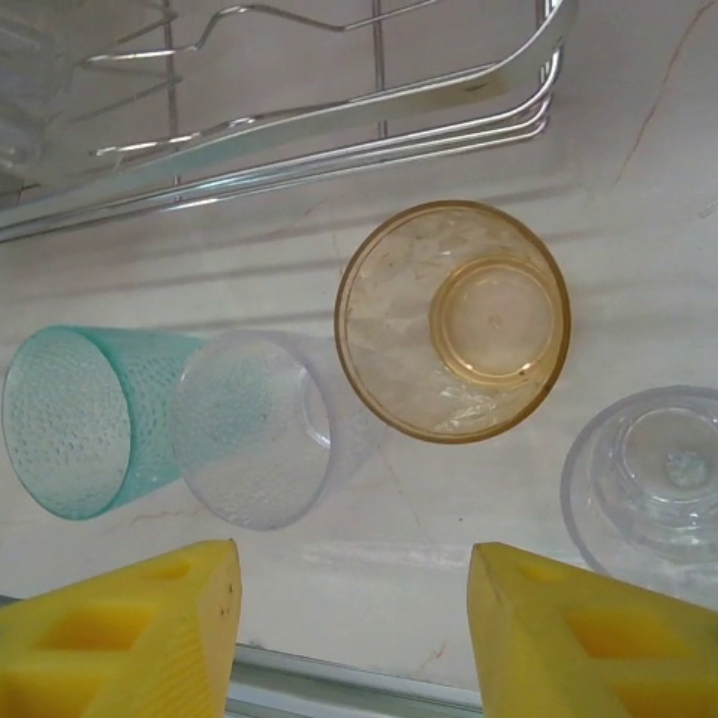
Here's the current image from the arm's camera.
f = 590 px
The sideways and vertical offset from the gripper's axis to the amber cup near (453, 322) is 1.7 inches right and 1.0 inches down.
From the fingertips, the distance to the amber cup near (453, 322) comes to 6.7 inches.
